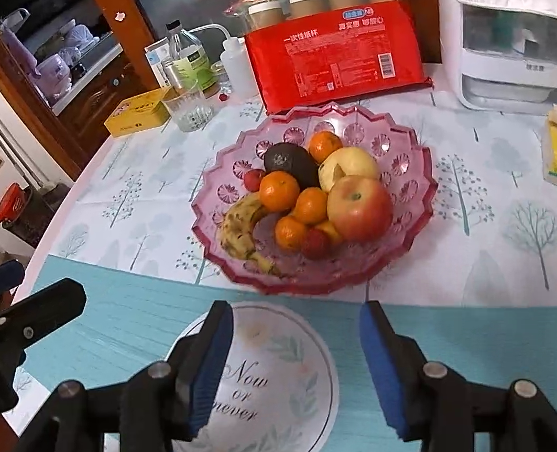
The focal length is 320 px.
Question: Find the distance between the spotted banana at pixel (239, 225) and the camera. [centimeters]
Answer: 33.9 cm

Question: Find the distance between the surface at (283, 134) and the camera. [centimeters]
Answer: 43.8 cm

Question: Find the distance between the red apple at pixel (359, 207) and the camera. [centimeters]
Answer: 29.7 cm

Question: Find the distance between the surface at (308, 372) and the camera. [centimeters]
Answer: 29.4 cm

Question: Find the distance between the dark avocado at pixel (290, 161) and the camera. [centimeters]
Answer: 38.8 cm

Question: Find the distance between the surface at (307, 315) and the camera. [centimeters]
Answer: 33.0 cm

